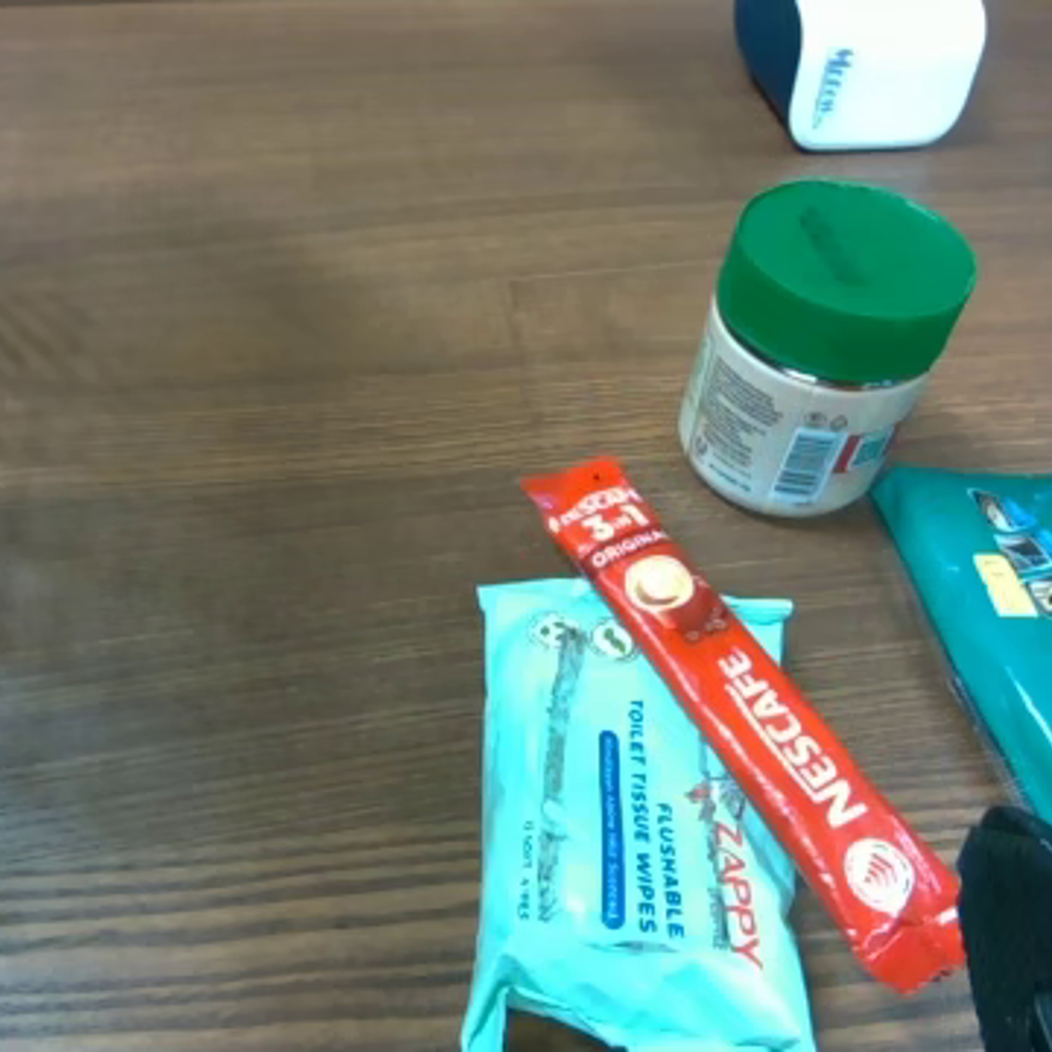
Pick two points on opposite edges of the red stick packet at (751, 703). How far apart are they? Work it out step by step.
True size ≈ 15.2 cm
Edge pixels: (579, 464), (945, 971)
Size in the image = sqrt((945 - 579)^2 + (971 - 464)^2) = 625 px
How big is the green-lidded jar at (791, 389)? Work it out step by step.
True size ≈ 9.9 cm
Edge pixels: (739, 500), (885, 191)
Size in the image = sqrt((885 - 739)^2 + (500 - 191)^2) = 342 px
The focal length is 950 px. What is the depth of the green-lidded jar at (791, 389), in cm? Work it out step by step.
Depth = focal length * true size / size in the image = 950 * 9.9 / 342 = 27.5 cm
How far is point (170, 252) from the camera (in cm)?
38.5
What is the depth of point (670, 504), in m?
0.310
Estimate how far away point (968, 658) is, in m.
0.263
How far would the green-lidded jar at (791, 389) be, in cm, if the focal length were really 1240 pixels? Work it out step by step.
Depth = focal length * true size / size in the image = 1240 * 9.9 / 342 = 35.9 cm
